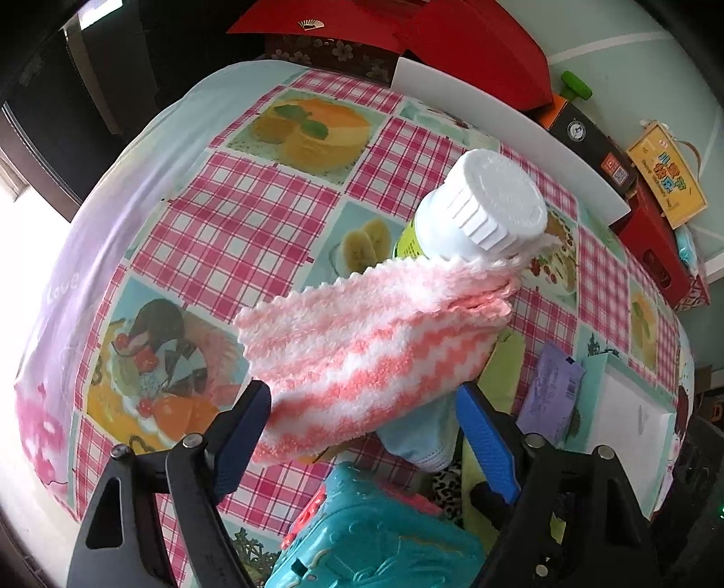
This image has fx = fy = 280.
less depth (the fluffy pink-and-white cloth at pixel <362, 343> vs the ribbed white plastic bottle cap at pixel <493, 203>) = the ribbed white plastic bottle cap
spatial distance the ribbed white plastic bottle cap at pixel <493, 203> to the fluffy pink-and-white cloth at pixel <362, 343> = 8.0cm
the spot at pixel <152, 312> distance from lens = 14.9cm
